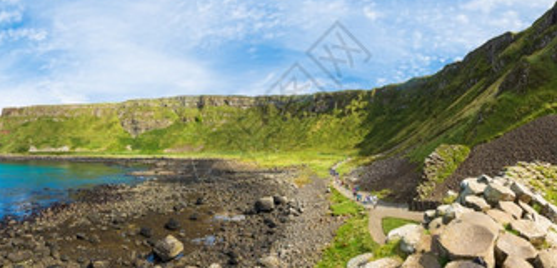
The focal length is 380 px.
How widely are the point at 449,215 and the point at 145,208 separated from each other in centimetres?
4852

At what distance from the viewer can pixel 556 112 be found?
169 feet

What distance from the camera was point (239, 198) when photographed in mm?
61318

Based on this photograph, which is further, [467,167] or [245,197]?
[245,197]

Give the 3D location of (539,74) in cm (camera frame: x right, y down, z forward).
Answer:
(4532, -1047, 6692)

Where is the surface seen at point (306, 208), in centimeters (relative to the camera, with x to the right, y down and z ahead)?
(341, 942, 4882)

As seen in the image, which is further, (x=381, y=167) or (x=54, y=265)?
(x=381, y=167)

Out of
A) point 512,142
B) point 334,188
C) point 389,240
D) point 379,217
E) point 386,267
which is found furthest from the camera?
point 334,188

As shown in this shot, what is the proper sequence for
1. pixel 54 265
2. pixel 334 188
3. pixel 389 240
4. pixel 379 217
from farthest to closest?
pixel 334 188, pixel 379 217, pixel 54 265, pixel 389 240

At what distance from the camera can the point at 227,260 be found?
30.4 m

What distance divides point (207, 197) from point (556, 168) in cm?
4756

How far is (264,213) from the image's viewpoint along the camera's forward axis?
1918 inches

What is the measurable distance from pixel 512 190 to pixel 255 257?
790 inches

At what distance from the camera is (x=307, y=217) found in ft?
143

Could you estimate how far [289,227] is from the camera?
1564 inches

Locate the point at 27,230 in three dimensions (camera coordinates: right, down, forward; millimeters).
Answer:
(-28087, 10783, 43029)

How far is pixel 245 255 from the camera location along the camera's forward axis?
31533mm

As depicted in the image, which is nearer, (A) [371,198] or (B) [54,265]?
(B) [54,265]

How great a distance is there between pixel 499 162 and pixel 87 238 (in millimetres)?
44036

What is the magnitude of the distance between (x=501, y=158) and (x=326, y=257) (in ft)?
87.4

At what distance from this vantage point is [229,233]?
129ft

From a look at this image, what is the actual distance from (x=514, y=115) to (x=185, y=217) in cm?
5104

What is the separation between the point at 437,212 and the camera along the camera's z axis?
14.6 m
